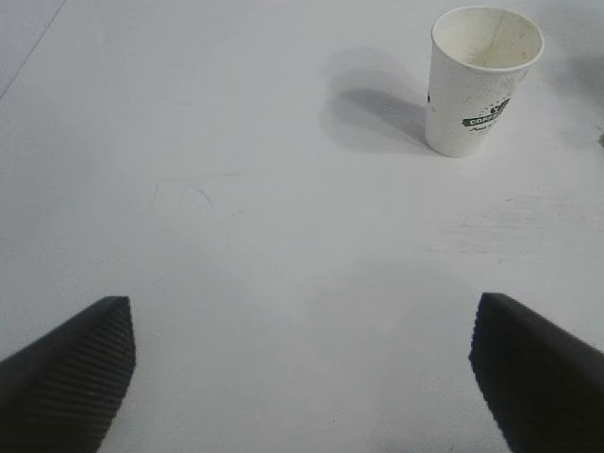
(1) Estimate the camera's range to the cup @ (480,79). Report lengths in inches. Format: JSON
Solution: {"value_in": 13.9}
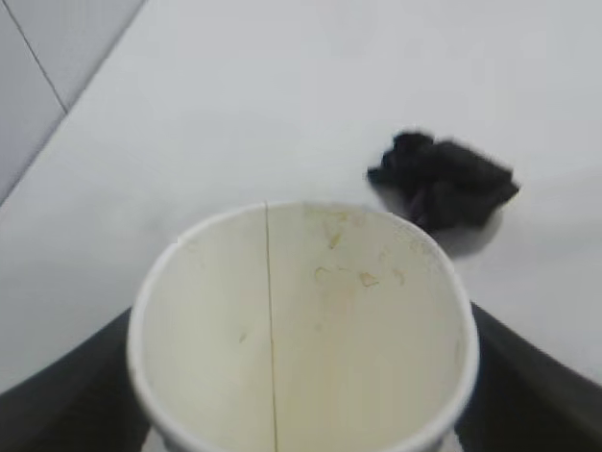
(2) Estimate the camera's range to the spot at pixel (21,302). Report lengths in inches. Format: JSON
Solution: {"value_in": 13.2}
